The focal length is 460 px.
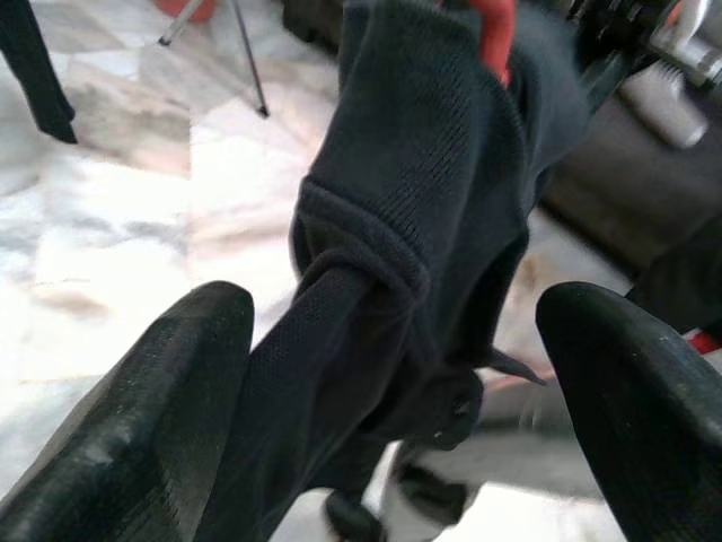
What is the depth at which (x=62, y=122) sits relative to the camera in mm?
915

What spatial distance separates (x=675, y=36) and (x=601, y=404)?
0.768ft

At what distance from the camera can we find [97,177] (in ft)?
3.361

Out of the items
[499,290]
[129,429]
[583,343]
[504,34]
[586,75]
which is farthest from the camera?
[586,75]

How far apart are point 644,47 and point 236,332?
252 mm

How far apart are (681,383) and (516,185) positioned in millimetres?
83

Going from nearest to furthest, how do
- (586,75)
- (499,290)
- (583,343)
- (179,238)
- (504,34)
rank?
(583,343) < (504,34) < (499,290) < (586,75) < (179,238)

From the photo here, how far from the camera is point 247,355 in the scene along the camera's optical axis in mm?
87

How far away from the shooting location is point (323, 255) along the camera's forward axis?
0.330 ft

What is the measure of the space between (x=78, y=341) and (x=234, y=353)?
901 millimetres

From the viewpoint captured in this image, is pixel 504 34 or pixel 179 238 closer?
pixel 504 34

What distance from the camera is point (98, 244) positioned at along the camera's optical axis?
0.937 meters

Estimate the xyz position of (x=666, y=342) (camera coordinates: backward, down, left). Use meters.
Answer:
(-0.068, 0.011, -0.045)

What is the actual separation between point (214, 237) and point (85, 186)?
0.983 feet

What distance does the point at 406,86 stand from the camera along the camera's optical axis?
0.107 m

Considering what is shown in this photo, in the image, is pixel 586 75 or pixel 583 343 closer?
pixel 583 343

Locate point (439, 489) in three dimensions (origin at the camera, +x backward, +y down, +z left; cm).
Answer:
(-44.3, 21.4, -7.1)

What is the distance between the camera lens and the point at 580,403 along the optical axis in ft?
0.281

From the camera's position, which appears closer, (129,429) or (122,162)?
(129,429)

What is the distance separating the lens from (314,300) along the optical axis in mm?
97

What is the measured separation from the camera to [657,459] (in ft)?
0.209

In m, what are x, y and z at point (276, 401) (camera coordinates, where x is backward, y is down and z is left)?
(-0.092, 0.027, 0.018)
